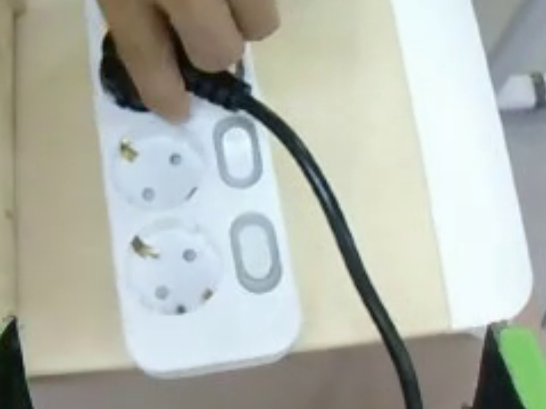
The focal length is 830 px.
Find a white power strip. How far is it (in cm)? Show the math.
Location: (199, 234)
Endpoints: (105, 190), (272, 166)
Size in pixels = √((272 - 105)² + (190 - 166)²) = 169 px
Physical size ≈ 6.8 cm
Depth = focal length × physical size / size in pixels = 830 × 6.8 / 169 = 33.4 cm
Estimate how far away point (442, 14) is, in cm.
39.2
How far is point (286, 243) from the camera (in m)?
0.323
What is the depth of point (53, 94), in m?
0.385
